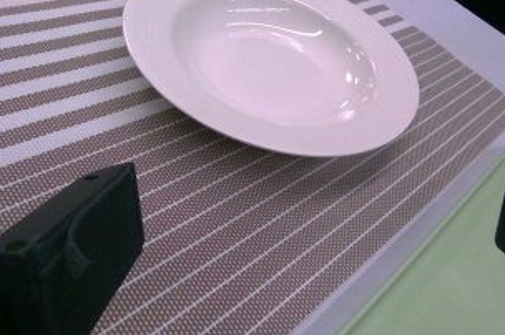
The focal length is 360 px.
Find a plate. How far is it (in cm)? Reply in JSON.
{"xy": [259, 52], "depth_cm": 29.1}
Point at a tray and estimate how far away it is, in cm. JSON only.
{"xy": [460, 314], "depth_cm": 20.1}
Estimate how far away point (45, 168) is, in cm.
18.7
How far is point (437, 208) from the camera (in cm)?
25.0
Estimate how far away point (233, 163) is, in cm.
22.4
